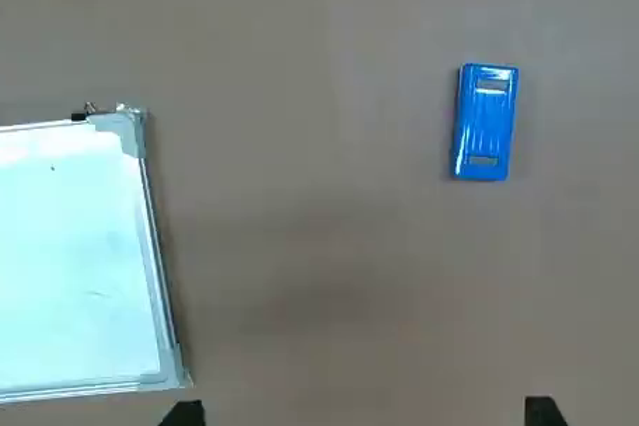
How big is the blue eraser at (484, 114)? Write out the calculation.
Real size ≈ 11.0 cm
Opposite edges: (478, 180), (490, 64)
Apparent size = √((490 − 478)² + (180 − 64)²) = 117 px
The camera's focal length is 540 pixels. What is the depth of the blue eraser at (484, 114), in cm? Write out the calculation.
Distance from the camera = focal length × real size ÷ apparent size = 540 × 11.0 ÷ 117 = 50.8 cm
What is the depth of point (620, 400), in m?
0.591
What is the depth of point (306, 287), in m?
0.576
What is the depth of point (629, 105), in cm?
54.3
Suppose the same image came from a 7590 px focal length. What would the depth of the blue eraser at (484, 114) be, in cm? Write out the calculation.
Distance from the camera = focal length × real size ÷ apparent size = 7590 × 11.0 ÷ 117 = 713.6 cm
